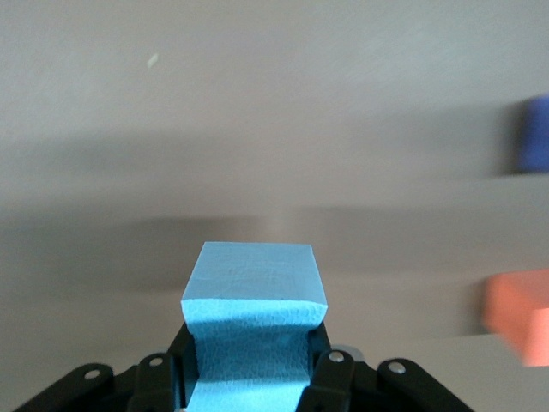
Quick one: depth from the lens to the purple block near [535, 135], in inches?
11.0 inches, roughly.
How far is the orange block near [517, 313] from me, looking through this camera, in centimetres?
I'd say 29.7 centimetres.
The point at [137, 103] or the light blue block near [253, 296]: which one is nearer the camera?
The light blue block near [253, 296] is the nearer one.
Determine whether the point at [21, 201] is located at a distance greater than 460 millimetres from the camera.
no
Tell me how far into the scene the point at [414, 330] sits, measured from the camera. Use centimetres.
The depth is 34.0 centimetres.
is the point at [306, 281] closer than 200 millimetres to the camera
yes
